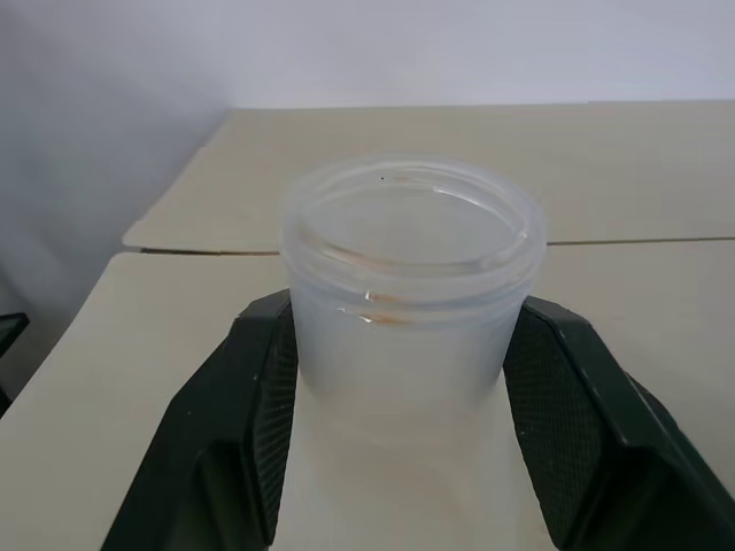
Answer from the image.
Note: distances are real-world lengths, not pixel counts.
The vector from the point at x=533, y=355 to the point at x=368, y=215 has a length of 41mm.
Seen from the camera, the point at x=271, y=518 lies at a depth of 68mm.
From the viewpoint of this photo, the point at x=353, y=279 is 74mm away.
